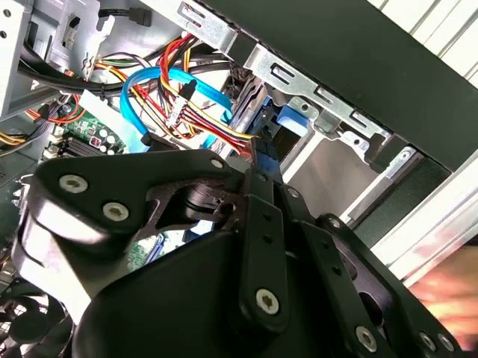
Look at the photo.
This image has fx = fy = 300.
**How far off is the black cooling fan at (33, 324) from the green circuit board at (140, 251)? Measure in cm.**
13.4

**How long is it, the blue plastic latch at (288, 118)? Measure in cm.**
1.7

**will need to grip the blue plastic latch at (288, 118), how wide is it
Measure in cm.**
1.0

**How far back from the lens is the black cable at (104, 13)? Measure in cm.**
25.9

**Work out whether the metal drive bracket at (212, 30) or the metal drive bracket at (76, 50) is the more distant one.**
metal drive bracket at (76, 50)

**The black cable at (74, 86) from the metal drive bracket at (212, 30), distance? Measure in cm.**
16.1

